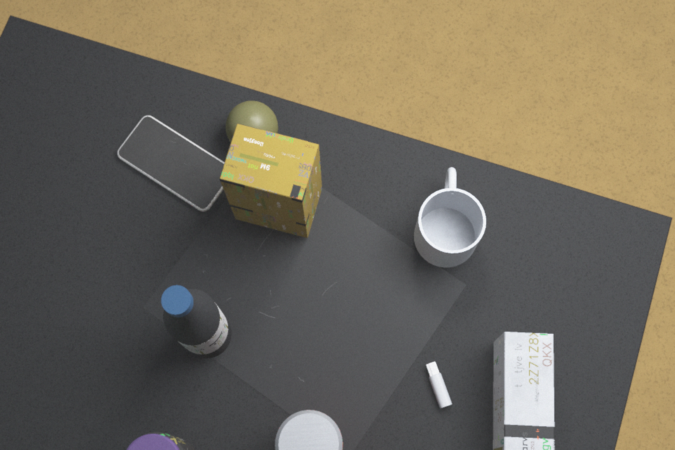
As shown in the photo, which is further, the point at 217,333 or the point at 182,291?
the point at 217,333

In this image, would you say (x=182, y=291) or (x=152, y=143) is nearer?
(x=182, y=291)

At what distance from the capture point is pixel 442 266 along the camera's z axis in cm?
120.1

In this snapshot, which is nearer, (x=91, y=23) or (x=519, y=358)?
(x=519, y=358)

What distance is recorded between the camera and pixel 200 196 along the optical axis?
4.020 feet

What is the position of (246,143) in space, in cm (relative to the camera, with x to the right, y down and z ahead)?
(-10.2, -9.2, 107.3)

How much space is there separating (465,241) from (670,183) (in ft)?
3.893

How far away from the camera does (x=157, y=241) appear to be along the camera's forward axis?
121.9 cm

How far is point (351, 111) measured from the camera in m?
2.273

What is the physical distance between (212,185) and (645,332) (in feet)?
4.169

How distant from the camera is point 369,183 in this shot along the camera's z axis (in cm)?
123.7

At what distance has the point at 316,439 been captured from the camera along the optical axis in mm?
1045

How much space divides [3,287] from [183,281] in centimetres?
22.6

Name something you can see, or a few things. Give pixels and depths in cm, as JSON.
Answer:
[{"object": "bottle", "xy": [195, 321], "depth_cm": 101.6}, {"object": "phone", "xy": [174, 162], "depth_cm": 123.7}]

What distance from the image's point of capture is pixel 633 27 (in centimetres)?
232.6

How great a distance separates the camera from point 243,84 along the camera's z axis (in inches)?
90.26

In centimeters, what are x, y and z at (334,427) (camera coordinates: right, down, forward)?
(-0.3, 22.2, 104.8)

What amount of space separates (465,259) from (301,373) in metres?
0.247
